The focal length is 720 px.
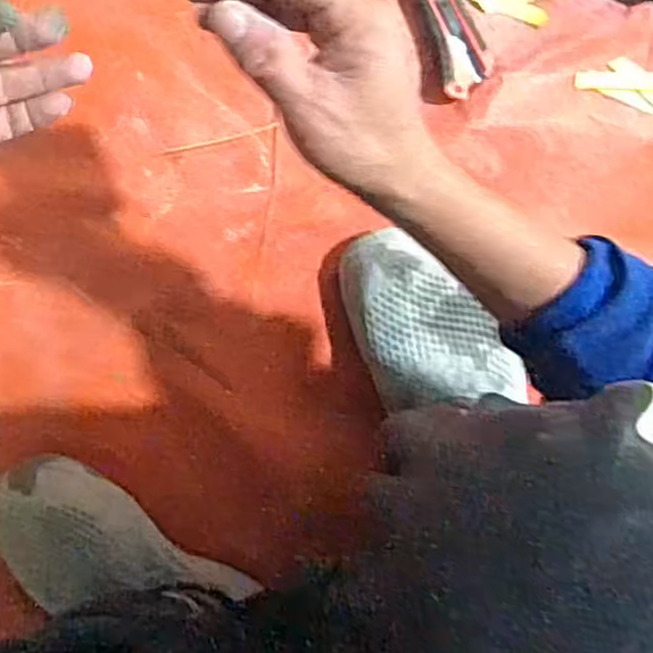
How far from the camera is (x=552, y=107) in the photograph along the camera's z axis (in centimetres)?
57.6

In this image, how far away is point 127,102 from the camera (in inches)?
21.47

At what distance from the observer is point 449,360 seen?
0.57 metres

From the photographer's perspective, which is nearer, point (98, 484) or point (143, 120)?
point (143, 120)

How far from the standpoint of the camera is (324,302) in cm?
60.5

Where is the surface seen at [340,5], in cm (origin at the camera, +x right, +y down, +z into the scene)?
(0.7, -13.3, 28.6)

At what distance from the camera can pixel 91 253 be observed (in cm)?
58.4

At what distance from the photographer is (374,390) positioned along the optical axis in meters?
0.60

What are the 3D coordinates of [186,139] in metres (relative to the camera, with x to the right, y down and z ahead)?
(-0.113, -0.150, 0.560)

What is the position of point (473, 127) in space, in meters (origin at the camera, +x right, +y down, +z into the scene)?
(0.109, -0.154, 0.567)

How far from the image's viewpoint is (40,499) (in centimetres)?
58.6

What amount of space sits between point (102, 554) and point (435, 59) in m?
0.46

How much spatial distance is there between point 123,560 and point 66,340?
0.17m

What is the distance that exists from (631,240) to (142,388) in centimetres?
41.3

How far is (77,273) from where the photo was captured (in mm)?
590

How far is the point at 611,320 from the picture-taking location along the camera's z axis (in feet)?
1.12

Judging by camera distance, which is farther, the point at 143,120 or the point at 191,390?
the point at 191,390

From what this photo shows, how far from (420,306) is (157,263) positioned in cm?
20.9

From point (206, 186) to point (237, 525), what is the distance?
287mm

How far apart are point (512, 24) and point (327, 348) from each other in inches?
11.47
